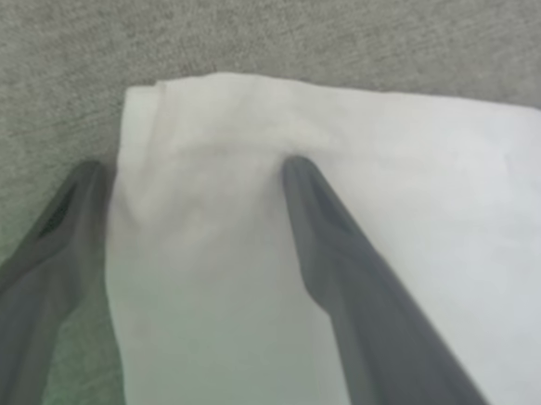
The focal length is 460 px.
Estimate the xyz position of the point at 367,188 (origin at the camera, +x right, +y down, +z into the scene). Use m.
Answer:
(0.023, -0.004, 0.114)

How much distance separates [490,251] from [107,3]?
111 mm

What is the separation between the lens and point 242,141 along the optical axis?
10.4 cm

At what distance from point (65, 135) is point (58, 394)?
0.056 metres

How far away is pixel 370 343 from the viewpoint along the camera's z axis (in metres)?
0.070

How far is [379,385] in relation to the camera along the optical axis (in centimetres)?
6.6

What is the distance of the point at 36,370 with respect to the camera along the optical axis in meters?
0.069

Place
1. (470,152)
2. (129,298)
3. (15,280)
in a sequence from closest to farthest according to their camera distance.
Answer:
(15,280) < (129,298) < (470,152)

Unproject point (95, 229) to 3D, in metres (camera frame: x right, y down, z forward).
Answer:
(-0.035, 0.006, 0.090)

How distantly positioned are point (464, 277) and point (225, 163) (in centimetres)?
6.5

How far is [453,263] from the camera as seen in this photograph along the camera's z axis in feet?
0.391

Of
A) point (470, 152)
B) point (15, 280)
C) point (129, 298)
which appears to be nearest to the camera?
point (15, 280)

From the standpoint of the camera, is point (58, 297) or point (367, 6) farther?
point (367, 6)

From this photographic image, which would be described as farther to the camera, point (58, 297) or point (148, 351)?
point (148, 351)

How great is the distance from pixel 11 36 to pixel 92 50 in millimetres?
18

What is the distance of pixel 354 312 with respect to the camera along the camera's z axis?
74mm

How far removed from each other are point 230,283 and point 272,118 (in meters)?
0.039

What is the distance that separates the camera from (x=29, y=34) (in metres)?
0.093

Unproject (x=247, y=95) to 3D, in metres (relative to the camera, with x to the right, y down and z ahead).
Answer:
(-0.005, -0.025, 0.105)

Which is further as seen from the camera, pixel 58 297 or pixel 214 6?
pixel 214 6

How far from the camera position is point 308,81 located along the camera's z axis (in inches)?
4.33

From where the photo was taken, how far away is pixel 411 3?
11.7cm

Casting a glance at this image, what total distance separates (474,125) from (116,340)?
100 mm
